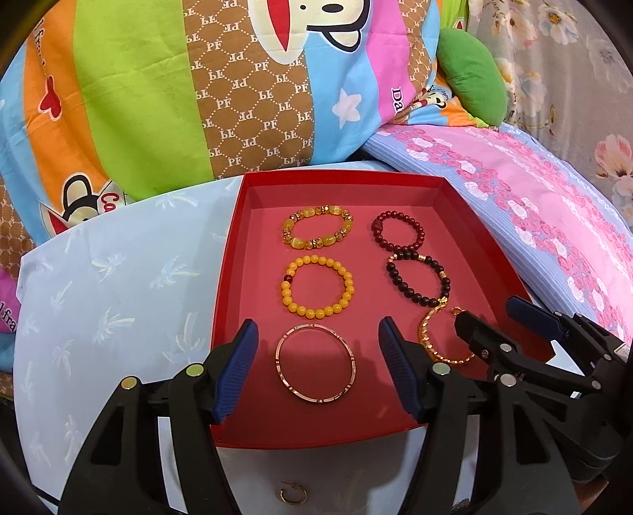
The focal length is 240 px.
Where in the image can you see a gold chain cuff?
(439, 341)

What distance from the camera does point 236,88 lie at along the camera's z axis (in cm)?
22.1

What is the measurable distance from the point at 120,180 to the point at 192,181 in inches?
4.14

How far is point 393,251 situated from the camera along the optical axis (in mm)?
238

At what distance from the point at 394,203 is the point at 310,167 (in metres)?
0.13

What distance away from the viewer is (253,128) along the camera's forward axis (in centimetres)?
25.9

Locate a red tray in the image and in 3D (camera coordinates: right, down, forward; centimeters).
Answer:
(232,258), at (-6.4, 0.1, 17.7)

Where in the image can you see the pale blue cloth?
(99, 297)

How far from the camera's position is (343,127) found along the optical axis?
0.32m

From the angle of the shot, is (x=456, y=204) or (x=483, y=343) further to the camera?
(x=456, y=204)

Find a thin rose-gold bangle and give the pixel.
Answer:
[315, 363]

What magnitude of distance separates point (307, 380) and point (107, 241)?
0.28 metres

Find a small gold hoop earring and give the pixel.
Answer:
[294, 495]

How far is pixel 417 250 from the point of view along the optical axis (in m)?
0.24

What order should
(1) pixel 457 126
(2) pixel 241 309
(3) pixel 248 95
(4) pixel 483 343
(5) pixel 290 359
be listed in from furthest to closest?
1. (1) pixel 457 126
2. (3) pixel 248 95
3. (2) pixel 241 309
4. (5) pixel 290 359
5. (4) pixel 483 343

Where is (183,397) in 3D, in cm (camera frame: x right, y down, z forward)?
(-4.1, 4.4, 5.8)

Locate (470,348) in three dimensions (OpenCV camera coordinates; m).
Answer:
(0.090, 0.054, 0.115)

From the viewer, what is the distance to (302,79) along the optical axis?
0.812 feet

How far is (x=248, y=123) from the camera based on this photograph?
253 mm

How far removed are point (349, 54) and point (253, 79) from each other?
0.14 meters

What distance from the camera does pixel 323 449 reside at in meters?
0.12

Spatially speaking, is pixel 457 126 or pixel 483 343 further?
pixel 457 126
